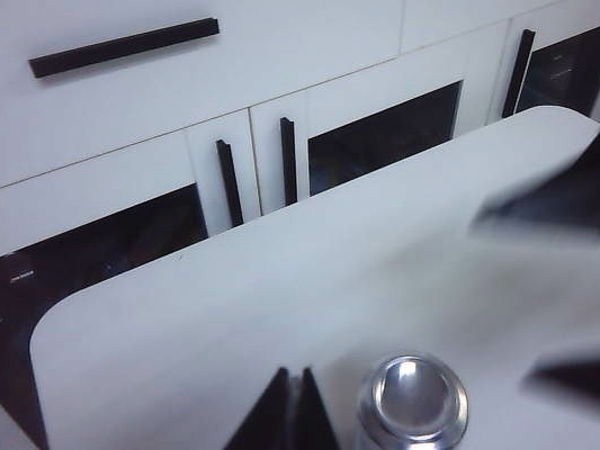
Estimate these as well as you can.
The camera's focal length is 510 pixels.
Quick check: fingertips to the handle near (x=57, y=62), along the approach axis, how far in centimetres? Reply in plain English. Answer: The along-axis distance from the fingertips to the handle near (x=57, y=62) works out to 30.4 cm.
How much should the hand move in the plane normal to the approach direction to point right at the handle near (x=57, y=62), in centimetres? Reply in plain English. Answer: The alignment correction needed for the handle near (x=57, y=62) in the gripper's frame is 20.3 cm left and 2.7 cm down.
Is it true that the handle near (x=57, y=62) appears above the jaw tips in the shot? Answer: Yes.
